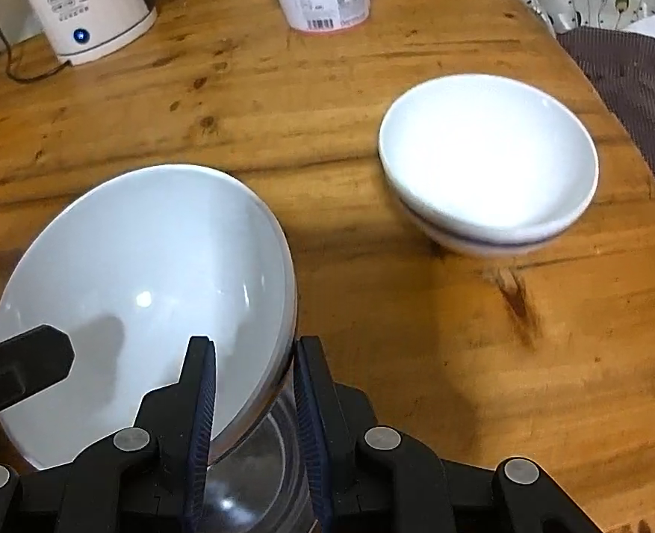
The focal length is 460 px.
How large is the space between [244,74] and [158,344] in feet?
0.955

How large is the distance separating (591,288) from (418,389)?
0.369ft

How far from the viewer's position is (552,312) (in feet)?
0.720

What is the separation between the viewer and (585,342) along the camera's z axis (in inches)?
8.17

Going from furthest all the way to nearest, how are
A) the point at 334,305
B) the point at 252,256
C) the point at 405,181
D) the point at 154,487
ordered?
the point at 334,305 > the point at 405,181 > the point at 252,256 > the point at 154,487

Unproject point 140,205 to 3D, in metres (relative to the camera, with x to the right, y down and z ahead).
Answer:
(-0.069, -0.022, 0.159)

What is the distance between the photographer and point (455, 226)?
0.188 metres

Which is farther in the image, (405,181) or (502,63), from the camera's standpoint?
(502,63)

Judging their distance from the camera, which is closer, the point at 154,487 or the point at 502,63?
the point at 154,487

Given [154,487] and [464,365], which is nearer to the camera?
[154,487]

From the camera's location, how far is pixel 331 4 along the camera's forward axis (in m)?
0.370

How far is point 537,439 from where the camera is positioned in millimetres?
186

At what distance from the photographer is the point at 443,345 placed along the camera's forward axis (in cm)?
21.9

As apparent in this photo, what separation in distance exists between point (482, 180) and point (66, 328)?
21.8 cm

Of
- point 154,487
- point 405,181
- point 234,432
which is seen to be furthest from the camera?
point 405,181

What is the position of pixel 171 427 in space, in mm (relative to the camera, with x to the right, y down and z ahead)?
(-29, 32, 82)

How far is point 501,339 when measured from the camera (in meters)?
0.216

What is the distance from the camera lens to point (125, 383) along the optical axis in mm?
157

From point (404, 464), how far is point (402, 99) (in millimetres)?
198

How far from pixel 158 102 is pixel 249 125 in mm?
106

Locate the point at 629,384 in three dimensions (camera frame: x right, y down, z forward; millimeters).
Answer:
(155, 61, 190)

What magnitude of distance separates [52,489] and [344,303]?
18.5 centimetres

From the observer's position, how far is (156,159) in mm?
325
